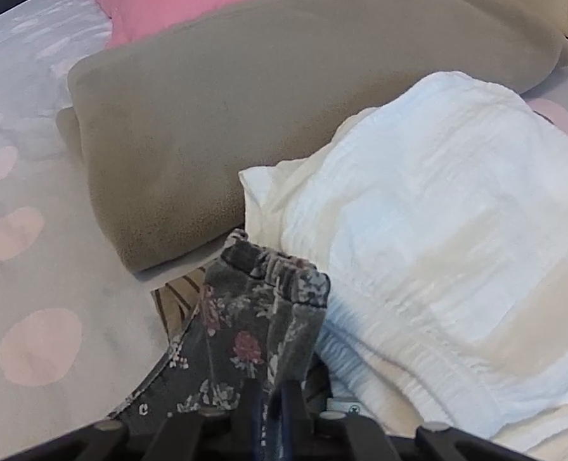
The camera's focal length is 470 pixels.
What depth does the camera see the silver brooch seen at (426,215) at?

There isn't a silver brooch in this view.

How far is the surface at (357,11) from where the picture was taken?

449 mm, roughly.

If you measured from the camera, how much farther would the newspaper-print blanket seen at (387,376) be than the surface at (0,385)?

No newspaper-print blanket in view, so I can't say.

Give a pixel on the folded khaki blanket, and its distance along the optical axis in mm.

(282,92), 368 mm

Say the depth of the surface at (468,16).

445 mm or so.

